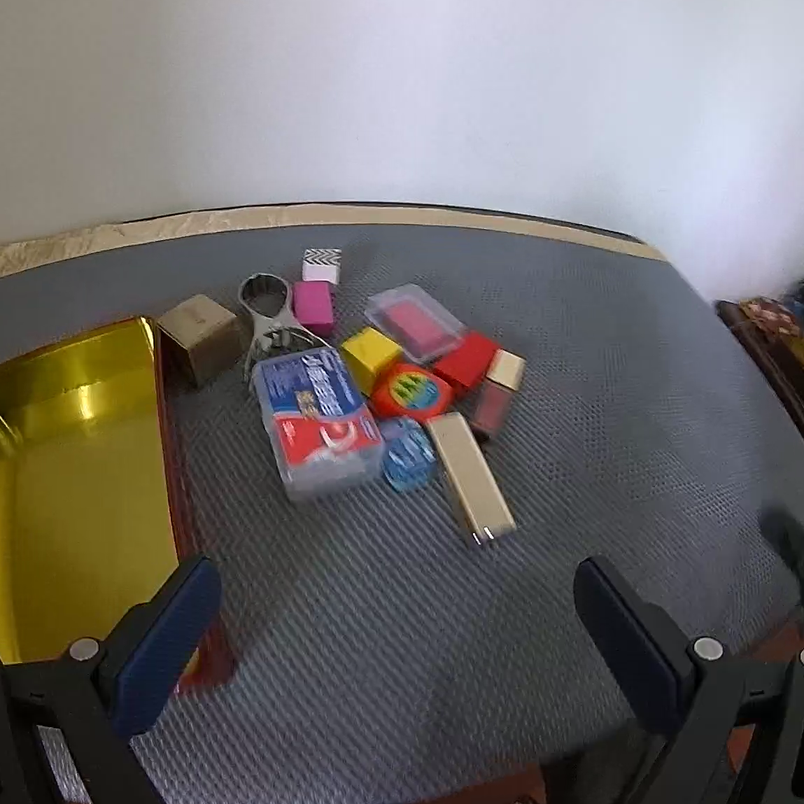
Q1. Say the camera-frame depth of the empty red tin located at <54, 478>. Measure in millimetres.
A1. 214 mm

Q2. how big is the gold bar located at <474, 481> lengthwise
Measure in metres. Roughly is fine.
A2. 0.08 m

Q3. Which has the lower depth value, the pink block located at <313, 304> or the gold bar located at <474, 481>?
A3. the gold bar

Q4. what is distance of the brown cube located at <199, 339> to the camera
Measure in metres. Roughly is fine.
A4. 0.25 m

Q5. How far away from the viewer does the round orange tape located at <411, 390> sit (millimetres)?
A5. 267 mm

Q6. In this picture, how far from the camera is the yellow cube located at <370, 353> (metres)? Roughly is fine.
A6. 0.27 m

